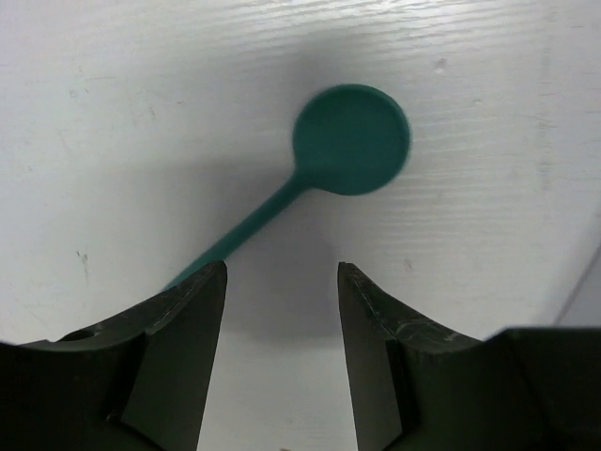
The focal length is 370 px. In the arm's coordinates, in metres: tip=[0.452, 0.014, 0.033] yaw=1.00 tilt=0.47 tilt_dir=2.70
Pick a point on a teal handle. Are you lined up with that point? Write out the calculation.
Teal handle: pixel (293, 188)
Where the gripper would land: (284, 249)
Offset right in the image ≈ 0.005 m
Offset up in the image ≈ 0.029 m
Image right, in the arm's axes = (cos(yaw), sin(yaw)) = (cos(1.00), sin(1.00)) = (0.540, 0.841)
Image up, in the arm's axes = (-sin(yaw), cos(yaw)) = (-0.841, 0.540)
Move = offset right × image right + offset up × image up = 0.005 × (0.540, 0.841) + 0.029 × (-0.841, 0.540) = (-0.022, 0.020) m
Target = tip + move = (0.452, 0.014) + (-0.022, 0.020) = (0.430, 0.034) m
Distance to move = √((-0.022)² + 0.020²) = 0.030 m
Lined up (within 0.02 m)? 0.030 ≥ 0.02, so no
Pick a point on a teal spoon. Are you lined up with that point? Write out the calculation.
Teal spoon: pixel (351, 136)
Where the gripper would land: (284, 249)
Offset right in the image ≈ 0.027 m
Offset up in the image ≈ 0.051 m
Image right, in the arm's axes = (cos(yaw), sin(yaw)) = (cos(1.00), sin(1.00)) = (0.540, 0.841)
Image up, in the arm's axes = (-sin(yaw), cos(yaw)) = (-0.841, 0.540)
Move = offset right × image right + offset up × image up = 0.027 × (0.540, 0.841) + 0.051 × (-0.841, 0.540) = (-0.028, 0.050) m
Target = tip + move = (0.452, 0.014) + (-0.028, 0.050) = (0.424, 0.064) m
Distance to move = √((-0.028)² + 0.050²) = 0.057 m
Lined up (within 0.02 m)? 0.057 ≥ 0.02, so no
